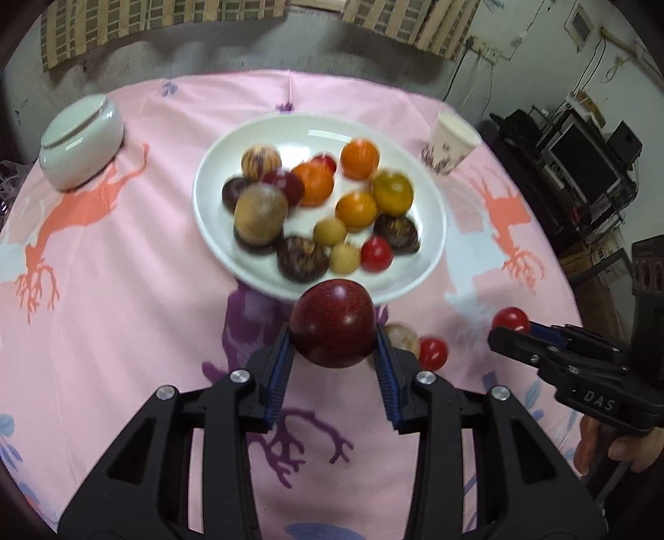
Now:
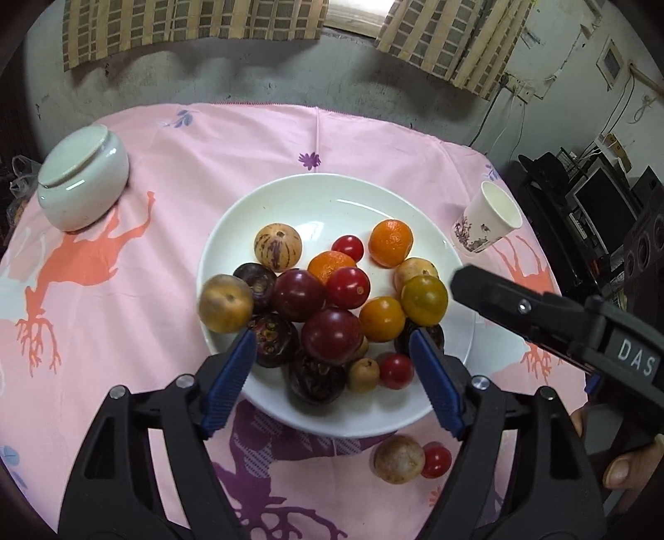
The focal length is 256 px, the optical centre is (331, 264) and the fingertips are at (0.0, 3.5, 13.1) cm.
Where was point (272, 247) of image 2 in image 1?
[256, 159]
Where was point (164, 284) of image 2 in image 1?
[160, 207]
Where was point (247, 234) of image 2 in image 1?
[233, 160]
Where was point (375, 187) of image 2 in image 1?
[345, 122]
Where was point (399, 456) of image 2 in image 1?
[392, 337]
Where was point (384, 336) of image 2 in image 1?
[359, 222]
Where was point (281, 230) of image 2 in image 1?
[264, 146]
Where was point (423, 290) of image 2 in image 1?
[389, 182]
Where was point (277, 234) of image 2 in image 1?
[260, 149]
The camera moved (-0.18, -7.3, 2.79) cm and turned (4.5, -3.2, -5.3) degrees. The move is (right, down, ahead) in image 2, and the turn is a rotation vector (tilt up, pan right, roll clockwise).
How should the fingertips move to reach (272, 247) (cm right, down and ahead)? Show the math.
Same point in image 1: (256, 159)
Lens distortion: too large to triangulate
Estimated depth ≈ 20.2 cm
Right of the camera ≈ -4.8 cm
Down from the camera ≈ -1.4 cm
Offset = (right, down, depth) − fingertips = (-4.8, -1.4, 20.2) − (0.0, 3.5, 13.1) = (-4.8, -4.9, 7.1) cm
If I closed now, would that point be between the fingertips? no
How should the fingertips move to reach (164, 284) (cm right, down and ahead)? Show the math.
Same point in image 1: (160, 207)
Lens distortion: too large to triangulate
Estimated depth ≈ 19.4 cm
Right of the camera ≈ -15.0 cm
Down from the camera ≈ 1.8 cm
Offset = (right, down, depth) − fingertips = (-15.0, 1.8, 19.4) − (0.0, 3.5, 13.1) = (-15.0, -1.7, 6.3) cm
If I closed now, would that point be between the fingertips? no
